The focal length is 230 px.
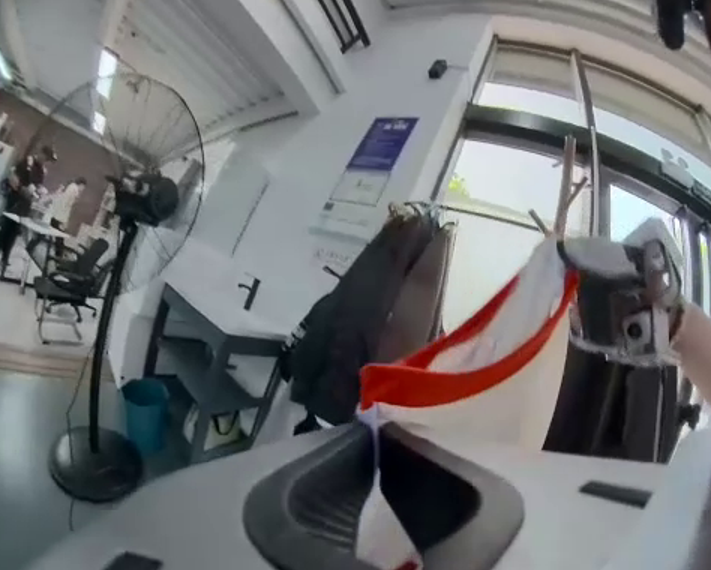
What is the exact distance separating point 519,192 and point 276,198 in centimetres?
160.4

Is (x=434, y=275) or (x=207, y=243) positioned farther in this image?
(x=207, y=243)

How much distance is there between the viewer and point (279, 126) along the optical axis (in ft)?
6.286

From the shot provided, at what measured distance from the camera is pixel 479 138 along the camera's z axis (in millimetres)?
1431

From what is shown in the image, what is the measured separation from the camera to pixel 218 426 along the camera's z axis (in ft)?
2.595

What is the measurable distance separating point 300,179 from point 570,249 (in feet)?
5.146

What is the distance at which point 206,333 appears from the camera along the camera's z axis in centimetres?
77.7

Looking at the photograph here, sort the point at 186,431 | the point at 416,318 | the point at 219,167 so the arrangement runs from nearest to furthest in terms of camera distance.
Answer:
the point at 416,318, the point at 186,431, the point at 219,167

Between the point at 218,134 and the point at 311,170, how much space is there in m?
2.216

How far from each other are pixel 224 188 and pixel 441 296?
1.539 metres

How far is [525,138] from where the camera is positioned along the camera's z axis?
48.44 inches

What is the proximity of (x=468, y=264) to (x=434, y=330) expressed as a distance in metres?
0.744

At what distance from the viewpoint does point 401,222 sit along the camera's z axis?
2.344 ft

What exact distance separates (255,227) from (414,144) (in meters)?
1.139

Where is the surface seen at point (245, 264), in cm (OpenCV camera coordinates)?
(-73.8, -14.6, 146.7)

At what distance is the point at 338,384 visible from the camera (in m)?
0.536

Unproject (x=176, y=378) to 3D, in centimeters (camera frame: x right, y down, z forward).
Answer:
(-113.8, 54.9, 115.4)

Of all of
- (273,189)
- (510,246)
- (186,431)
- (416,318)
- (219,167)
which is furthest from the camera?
(273,189)

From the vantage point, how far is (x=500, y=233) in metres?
1.183

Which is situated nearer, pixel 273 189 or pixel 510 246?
pixel 510 246

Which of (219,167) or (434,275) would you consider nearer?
(434,275)

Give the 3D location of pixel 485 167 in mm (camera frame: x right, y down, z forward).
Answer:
(880, -847, 1375)

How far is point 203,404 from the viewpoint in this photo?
70.2 cm
